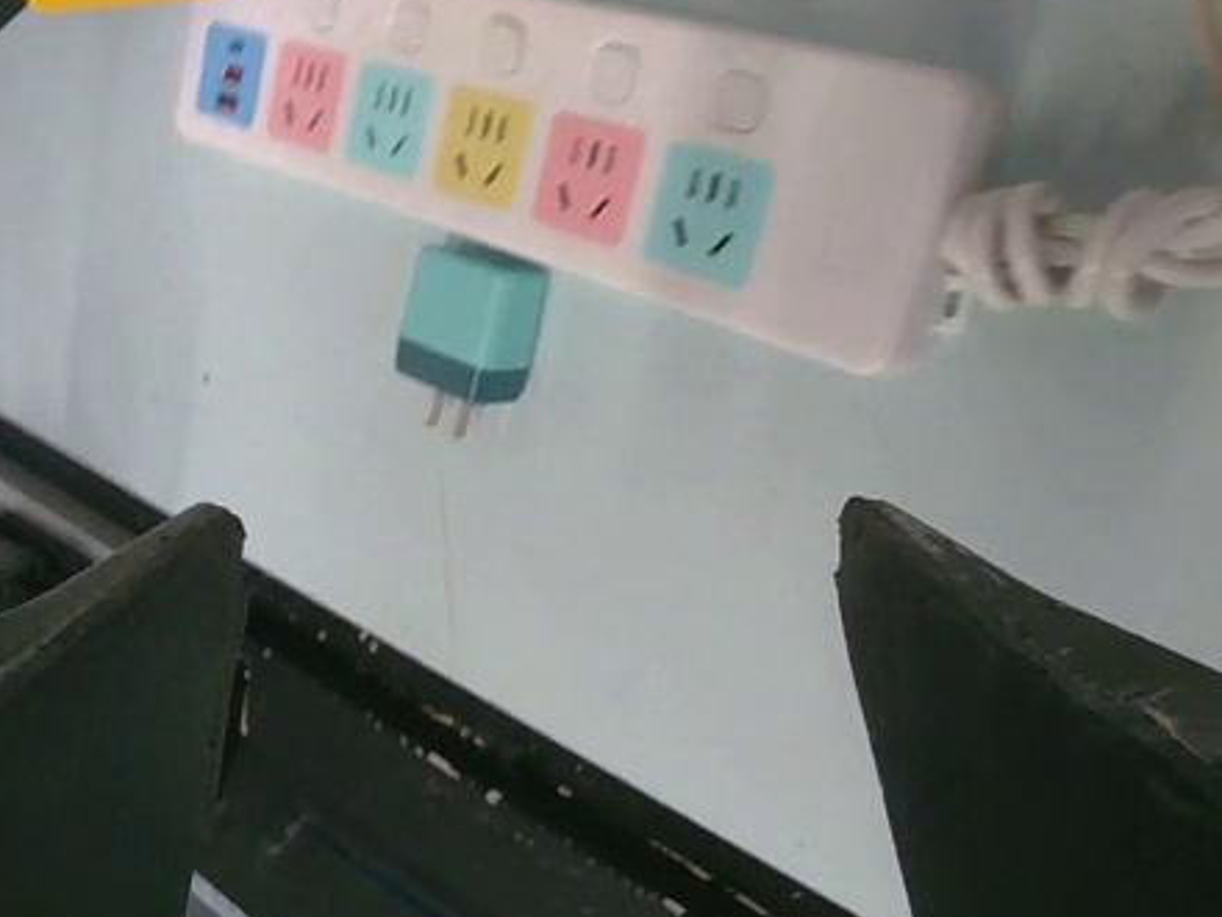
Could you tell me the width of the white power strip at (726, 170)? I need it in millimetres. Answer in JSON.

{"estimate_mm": 75}

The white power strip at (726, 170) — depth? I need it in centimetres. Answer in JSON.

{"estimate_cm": 32.4}

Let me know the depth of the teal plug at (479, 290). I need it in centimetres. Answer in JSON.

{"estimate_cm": 38.3}

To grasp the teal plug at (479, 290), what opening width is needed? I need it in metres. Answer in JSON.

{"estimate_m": 0.044}

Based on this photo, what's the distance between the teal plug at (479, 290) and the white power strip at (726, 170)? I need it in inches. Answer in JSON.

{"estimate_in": 3.8}

